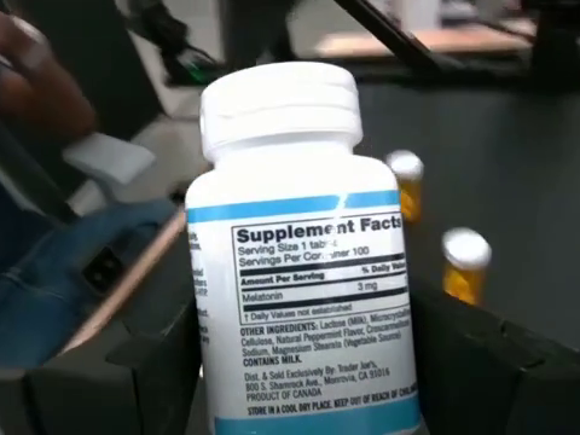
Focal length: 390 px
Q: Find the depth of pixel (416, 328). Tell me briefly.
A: 9.0 cm or so.
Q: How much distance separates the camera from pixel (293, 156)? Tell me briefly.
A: It's 8.4 cm away.
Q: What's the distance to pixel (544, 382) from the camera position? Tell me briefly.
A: Its depth is about 5.7 cm.
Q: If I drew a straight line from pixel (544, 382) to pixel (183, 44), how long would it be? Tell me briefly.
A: Roughly 75.7 cm.
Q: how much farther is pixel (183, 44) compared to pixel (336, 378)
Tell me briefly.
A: 61.6 cm more distance.
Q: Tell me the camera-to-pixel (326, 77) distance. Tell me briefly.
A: Roughly 8.7 cm.
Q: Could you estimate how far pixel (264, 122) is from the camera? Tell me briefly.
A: Looks like 8.3 cm.
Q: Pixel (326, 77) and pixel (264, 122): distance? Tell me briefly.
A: Looks like 1.8 cm.
